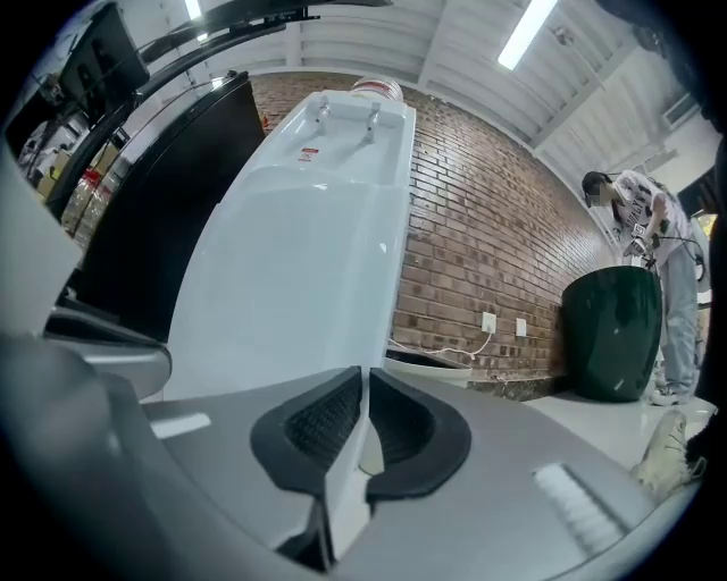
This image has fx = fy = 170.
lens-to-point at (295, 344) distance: 17.2 centimeters
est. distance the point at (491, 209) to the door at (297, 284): 113.1 centimeters
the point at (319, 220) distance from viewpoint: 21.5 centimeters
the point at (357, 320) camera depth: 18.0 centimeters
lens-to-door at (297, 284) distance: 19.2 centimeters
